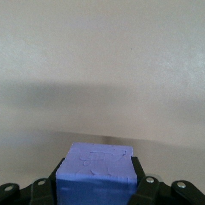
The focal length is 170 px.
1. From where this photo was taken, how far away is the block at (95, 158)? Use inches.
5.3
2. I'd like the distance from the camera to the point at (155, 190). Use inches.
3.9
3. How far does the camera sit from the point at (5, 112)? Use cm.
23.1
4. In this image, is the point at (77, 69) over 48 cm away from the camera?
no
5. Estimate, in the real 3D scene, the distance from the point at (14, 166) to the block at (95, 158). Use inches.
6.6
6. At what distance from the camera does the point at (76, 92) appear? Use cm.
21.4
